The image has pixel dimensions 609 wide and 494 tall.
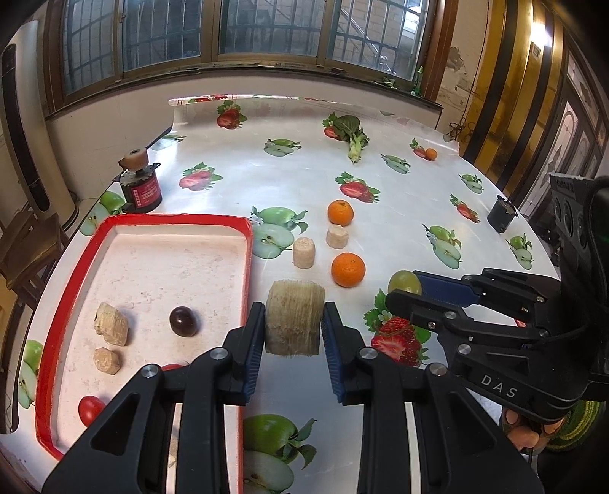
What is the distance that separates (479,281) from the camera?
12.9 cm

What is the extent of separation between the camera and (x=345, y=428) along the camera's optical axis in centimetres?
15.1

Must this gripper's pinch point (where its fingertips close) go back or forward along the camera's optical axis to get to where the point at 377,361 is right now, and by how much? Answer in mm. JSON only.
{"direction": "back", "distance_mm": 57}

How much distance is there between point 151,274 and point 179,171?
0.749 feet

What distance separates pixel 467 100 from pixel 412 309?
1667 millimetres

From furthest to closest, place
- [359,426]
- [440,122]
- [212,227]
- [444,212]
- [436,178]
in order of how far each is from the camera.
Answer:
[440,122] > [436,178] > [444,212] > [212,227] > [359,426]

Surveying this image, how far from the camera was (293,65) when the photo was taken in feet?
3.302

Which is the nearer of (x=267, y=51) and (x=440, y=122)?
(x=267, y=51)

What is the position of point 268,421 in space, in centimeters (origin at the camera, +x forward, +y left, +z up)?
(15.1, 1.9, -14.0)

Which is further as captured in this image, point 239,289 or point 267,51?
point 267,51

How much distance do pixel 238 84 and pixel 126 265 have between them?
121.2cm

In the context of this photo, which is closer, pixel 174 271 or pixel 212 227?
pixel 174 271

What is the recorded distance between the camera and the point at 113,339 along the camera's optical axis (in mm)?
154

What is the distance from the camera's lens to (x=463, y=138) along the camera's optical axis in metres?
1.126

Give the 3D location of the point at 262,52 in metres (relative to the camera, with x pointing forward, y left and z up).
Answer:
(1.008, 0.179, 1.159)

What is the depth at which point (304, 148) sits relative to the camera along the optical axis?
47.2 centimetres

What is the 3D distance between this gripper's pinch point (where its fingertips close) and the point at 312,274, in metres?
0.128

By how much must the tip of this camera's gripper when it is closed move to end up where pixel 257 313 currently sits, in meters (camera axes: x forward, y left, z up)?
(-0.021, 0.017, 0.004)

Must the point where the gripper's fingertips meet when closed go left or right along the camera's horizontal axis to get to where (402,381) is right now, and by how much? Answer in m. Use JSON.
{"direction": "right", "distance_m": 0.039}

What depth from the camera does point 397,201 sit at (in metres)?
0.374

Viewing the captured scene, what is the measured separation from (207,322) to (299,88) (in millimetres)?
1274

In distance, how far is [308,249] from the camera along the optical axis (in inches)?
9.58

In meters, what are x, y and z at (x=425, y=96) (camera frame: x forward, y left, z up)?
(1.006, -0.788, 0.910)

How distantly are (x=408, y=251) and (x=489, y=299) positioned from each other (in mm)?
175

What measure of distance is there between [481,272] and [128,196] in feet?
1.799

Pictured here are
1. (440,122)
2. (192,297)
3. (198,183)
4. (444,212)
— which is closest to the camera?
(192,297)

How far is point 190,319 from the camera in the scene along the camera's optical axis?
0.602 ft
